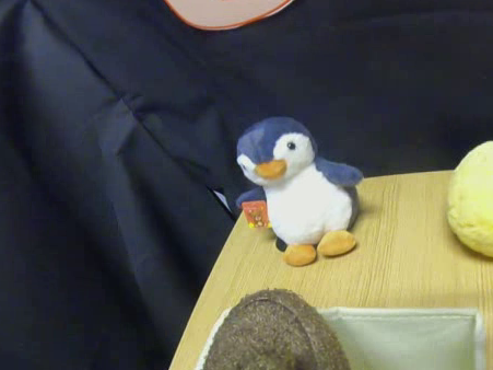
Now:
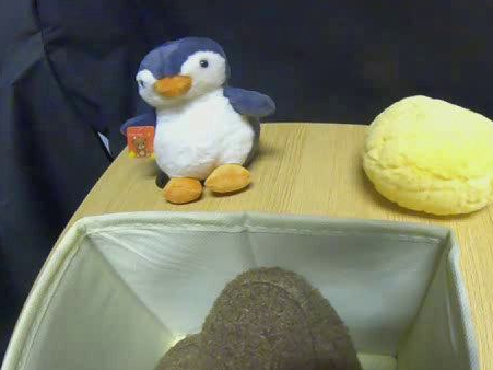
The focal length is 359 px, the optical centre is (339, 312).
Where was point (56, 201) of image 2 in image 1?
[188, 256]
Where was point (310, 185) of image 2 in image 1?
[408, 241]
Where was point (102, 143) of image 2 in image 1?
[220, 201]
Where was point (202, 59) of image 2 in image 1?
[289, 142]
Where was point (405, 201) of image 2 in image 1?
[488, 252]
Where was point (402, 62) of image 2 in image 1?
[471, 102]
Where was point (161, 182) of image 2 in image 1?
[280, 246]
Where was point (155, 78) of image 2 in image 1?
[254, 164]
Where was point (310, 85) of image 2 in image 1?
[396, 136]
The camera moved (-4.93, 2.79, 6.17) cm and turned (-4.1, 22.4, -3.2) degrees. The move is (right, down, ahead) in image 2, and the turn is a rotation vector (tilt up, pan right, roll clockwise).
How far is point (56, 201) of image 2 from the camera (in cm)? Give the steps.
Same point in image 1: (188, 256)
Lens distortion: too large to triangulate
Estimated depth ≈ 56.8 cm
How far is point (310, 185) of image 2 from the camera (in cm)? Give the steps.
Same point in image 1: (408, 241)
Lens distortion: too large to triangulate
Estimated depth ≈ 40.2 cm
